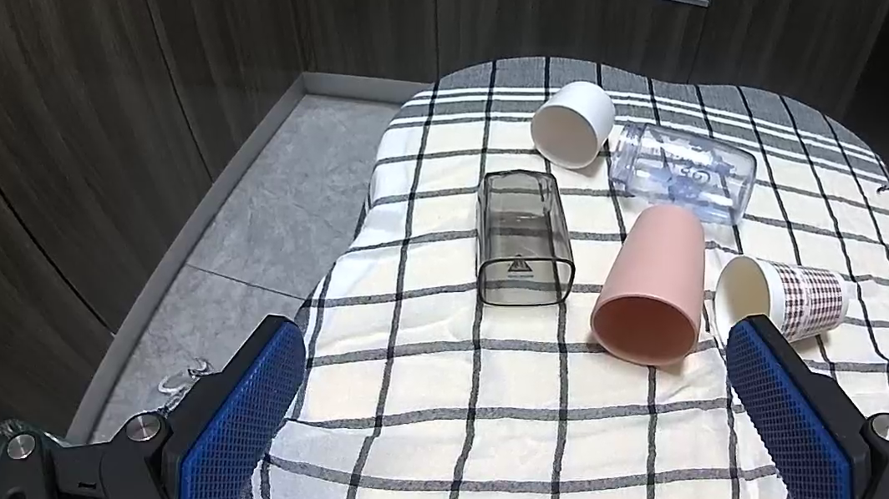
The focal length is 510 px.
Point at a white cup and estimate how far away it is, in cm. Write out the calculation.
Position in the image: (574, 123)
Endpoints: (547, 160), (601, 87)
Span in the image = √((601 − 547)² + (160 − 87)²) = 91 px
Actual span ≈ 8.5 cm
Distance = focal length × actual span / span in the image = 510 × 8.5 / 91 = 47.6 cm
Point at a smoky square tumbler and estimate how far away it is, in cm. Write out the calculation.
Position in the image: (522, 240)
Endpoints: (525, 170), (525, 306)
Span in the image = 306 − 170 = 136 px
Actual span ≈ 10.6 cm
Distance = focal length × actual span / span in the image = 510 × 10.6 / 136 = 39.8 cm
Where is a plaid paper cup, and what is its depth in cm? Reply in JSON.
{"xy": [785, 297], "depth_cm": 30.9}
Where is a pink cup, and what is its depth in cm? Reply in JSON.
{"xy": [652, 289], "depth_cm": 30.3}
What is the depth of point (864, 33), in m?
0.922
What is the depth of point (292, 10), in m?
1.153
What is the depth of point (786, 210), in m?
0.456
